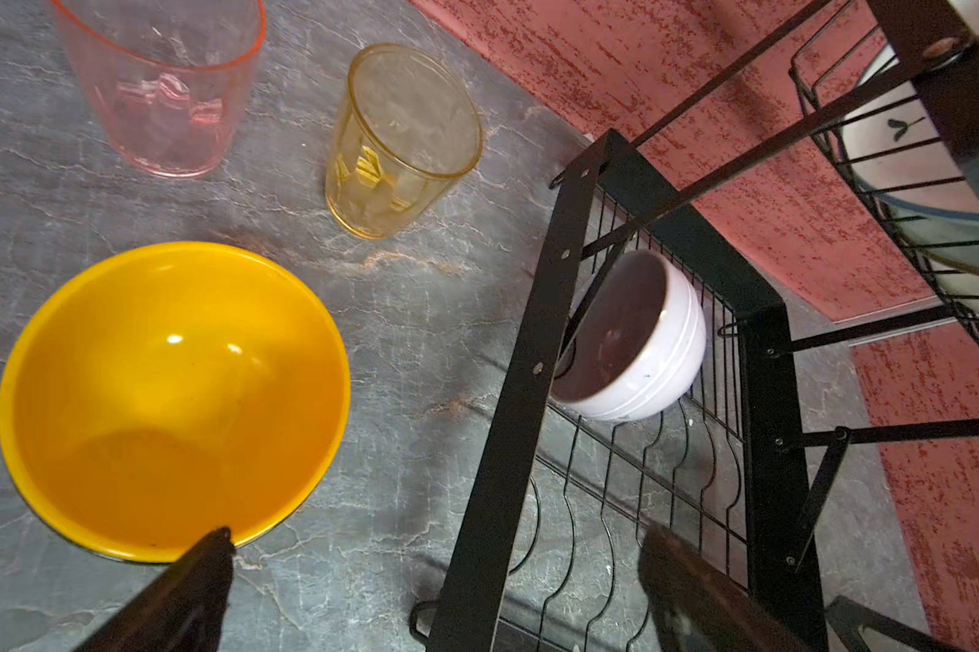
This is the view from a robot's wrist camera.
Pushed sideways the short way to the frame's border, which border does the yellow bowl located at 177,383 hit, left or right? Left.
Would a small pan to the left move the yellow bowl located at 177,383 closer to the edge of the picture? No.
